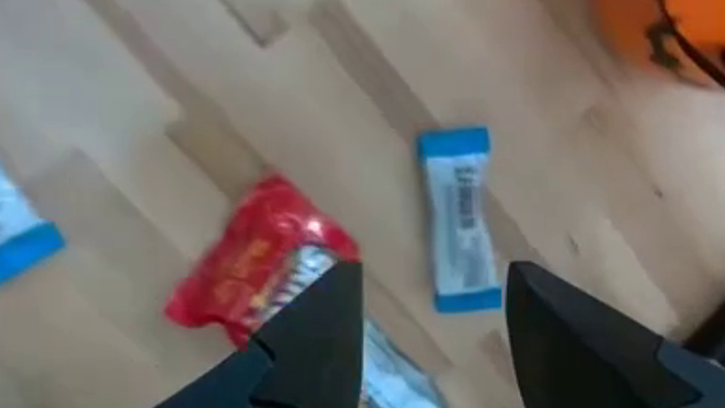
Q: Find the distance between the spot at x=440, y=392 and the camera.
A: 12.5 inches
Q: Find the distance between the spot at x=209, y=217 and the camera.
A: 11.1 inches
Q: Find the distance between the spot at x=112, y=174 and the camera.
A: 10.6 inches
